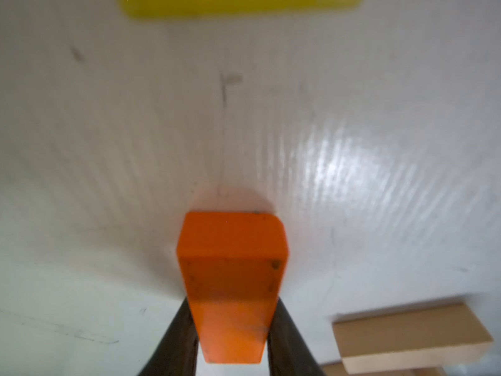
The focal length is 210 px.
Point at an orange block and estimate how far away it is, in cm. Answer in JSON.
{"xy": [239, 274], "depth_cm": 5.8}
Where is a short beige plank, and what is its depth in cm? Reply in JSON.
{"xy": [441, 336], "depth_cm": 9.1}
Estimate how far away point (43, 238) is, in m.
0.071
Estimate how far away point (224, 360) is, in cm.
9.7
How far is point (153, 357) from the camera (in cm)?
6.2
